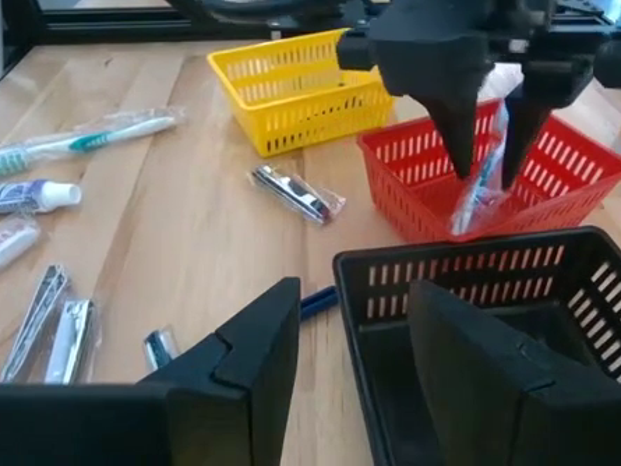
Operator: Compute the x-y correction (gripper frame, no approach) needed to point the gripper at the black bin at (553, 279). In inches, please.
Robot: right 4.9 / down 2.8
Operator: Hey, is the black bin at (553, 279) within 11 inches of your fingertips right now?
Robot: yep
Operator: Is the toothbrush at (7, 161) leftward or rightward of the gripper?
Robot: left
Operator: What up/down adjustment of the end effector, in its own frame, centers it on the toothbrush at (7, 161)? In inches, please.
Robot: down 1.2
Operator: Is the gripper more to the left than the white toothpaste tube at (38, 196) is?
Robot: nope
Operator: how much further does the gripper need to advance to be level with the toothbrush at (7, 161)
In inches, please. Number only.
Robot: 10.6
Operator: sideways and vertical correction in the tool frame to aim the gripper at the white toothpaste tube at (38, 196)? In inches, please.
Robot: left 8.6 / down 1.8
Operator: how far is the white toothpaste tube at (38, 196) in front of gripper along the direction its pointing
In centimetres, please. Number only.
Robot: 22.1
